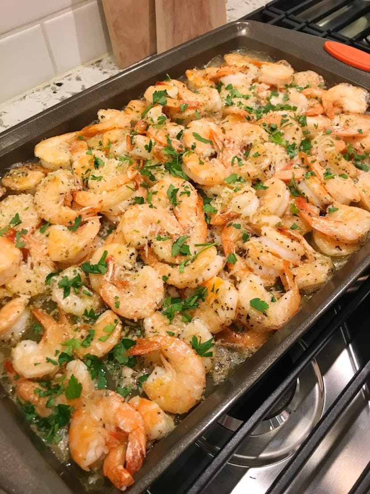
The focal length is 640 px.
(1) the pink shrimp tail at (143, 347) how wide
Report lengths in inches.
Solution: 0.5
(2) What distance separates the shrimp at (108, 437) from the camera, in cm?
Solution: 40.6
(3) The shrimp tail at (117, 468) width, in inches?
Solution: 0.5
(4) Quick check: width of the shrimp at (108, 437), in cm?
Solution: 5.0
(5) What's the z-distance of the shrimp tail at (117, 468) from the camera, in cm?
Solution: 38.8
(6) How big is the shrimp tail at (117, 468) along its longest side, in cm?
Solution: 2.7
